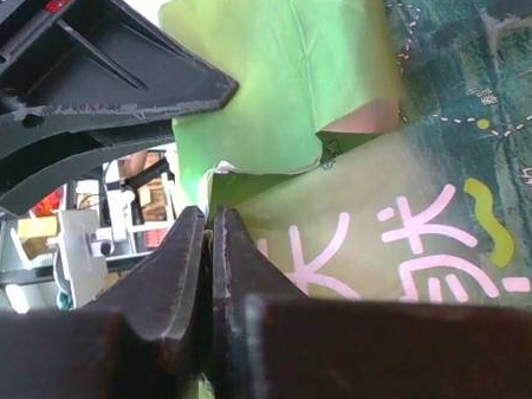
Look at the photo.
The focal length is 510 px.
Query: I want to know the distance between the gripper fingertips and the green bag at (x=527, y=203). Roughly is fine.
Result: Right now, the green bag is 0.09 m from the gripper tips.
